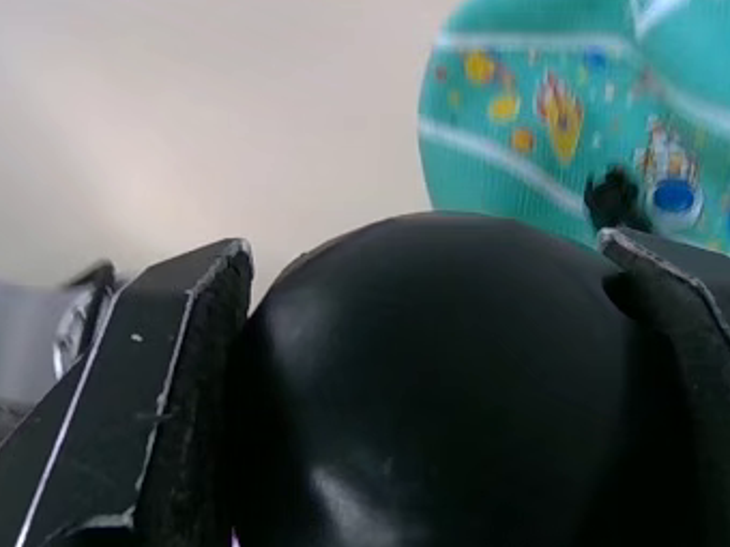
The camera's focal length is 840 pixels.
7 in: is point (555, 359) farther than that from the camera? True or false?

false

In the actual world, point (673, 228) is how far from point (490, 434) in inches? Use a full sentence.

Taking depth into account, point (673, 228) and point (490, 434) are 9.1 in apart.

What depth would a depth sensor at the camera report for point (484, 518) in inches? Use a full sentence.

The estimated depth of point (484, 518) from the camera is 2.7 in.

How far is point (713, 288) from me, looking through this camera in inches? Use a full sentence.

Seen from the camera, point (713, 288) lies at a depth of 2.9 in.

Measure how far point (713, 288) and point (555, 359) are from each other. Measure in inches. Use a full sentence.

The 3D distance between point (713, 288) and point (555, 359) comes to 0.6 in.

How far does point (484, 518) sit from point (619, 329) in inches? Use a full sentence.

The real-world distance between point (619, 329) and point (484, 518) is approximately 0.9 in.

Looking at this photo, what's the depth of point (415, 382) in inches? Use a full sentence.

Judging by eye, point (415, 382) is 2.9 in from the camera.

